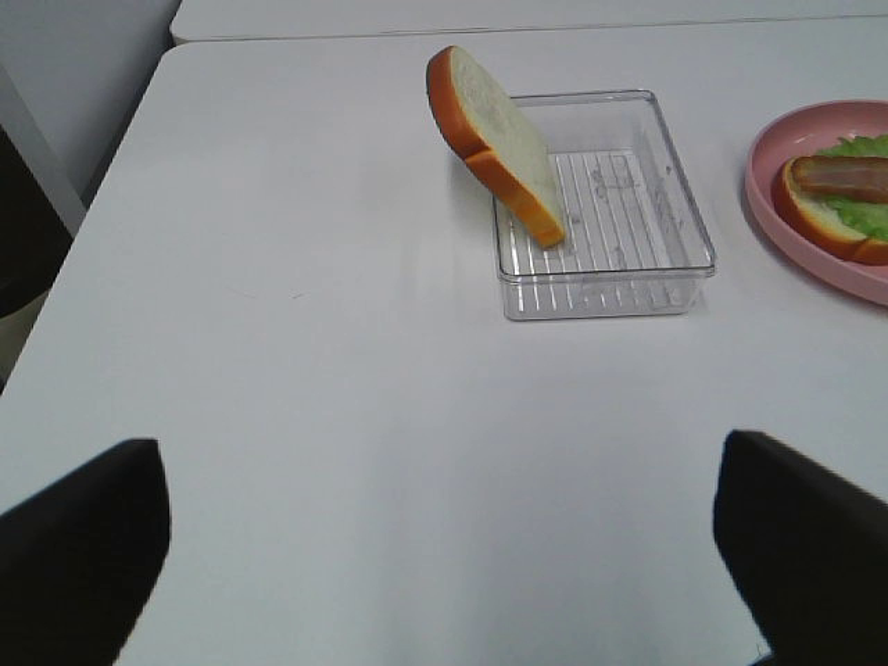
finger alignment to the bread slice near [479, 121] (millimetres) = 29 to the right and 26 up
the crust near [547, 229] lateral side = right
